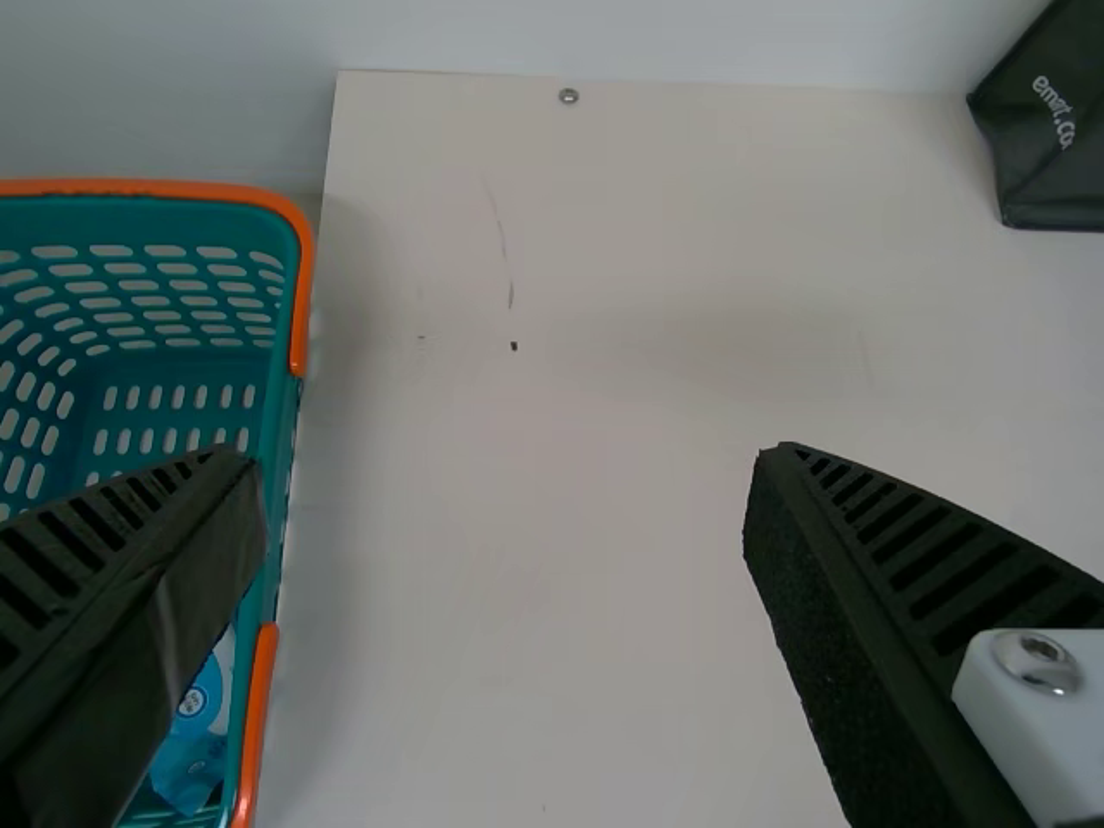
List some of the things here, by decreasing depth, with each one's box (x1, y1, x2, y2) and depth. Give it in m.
- teal plastic basket: [0, 181, 312, 826]; 0.510 m
- black fabric bag: [968, 0, 1104, 231]; 0.460 m

